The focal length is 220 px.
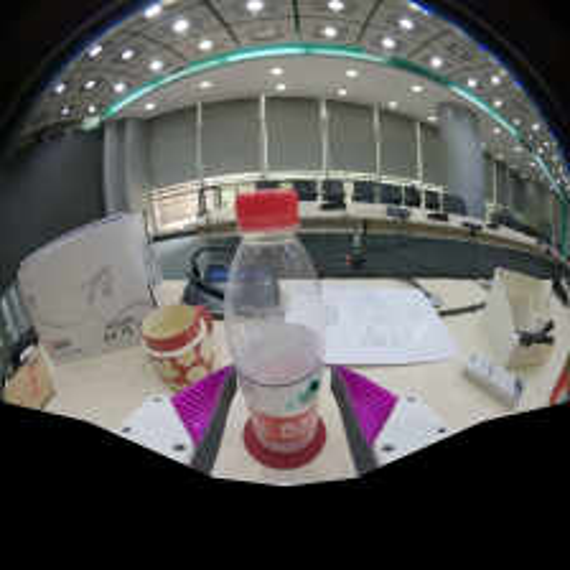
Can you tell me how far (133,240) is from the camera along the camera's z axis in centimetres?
26.5

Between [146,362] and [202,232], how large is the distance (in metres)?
1.357

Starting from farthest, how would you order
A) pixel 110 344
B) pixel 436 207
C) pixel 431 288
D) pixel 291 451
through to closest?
pixel 436 207, pixel 431 288, pixel 110 344, pixel 291 451

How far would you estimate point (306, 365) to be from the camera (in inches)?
4.62

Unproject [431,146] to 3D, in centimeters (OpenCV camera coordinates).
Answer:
(396.7, -376.4, 413.9)

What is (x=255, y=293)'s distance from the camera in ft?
0.340

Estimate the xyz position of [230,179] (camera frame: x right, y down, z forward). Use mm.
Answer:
(-1188, -2212, 4244)

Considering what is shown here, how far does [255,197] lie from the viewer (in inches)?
3.58

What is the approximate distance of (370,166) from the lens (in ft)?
14.667

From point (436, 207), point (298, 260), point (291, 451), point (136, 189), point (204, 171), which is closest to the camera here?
point (298, 260)

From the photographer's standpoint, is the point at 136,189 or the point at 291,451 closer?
the point at 291,451

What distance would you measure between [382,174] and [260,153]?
9.586ft

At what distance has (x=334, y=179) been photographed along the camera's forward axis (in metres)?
4.560

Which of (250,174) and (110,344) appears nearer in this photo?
(110,344)

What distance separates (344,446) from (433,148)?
22.524 ft

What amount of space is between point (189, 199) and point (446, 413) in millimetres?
5124

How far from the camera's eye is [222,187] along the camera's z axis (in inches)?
168.16

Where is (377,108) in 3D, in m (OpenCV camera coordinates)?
(2.203, -4.230, 3.677)

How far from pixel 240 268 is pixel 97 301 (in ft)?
1.038

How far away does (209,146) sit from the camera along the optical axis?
384.1 cm

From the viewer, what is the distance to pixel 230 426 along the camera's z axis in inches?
8.16

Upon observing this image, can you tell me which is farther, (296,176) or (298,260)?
(296,176)

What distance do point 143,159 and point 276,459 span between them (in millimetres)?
5340
